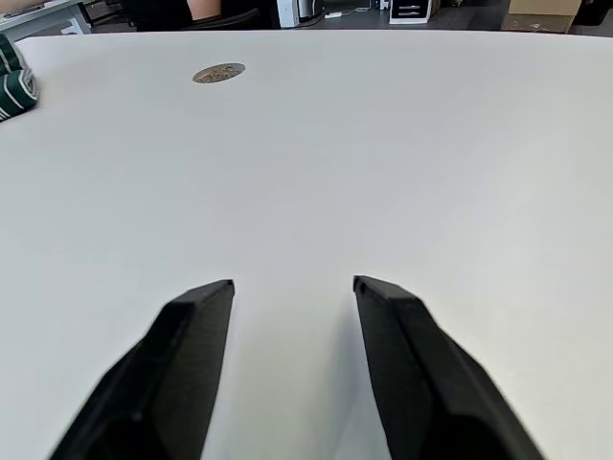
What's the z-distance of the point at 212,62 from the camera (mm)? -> The point at 212,62 sits about 349mm away.
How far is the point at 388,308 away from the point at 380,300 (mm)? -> Close to 5mm.
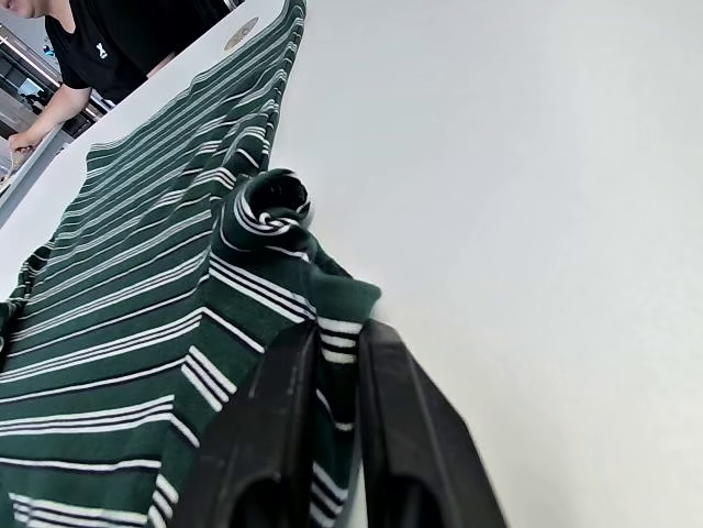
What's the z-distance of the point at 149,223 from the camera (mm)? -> The point at 149,223 sits about 239mm away.
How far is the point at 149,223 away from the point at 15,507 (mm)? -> Close to 173mm.
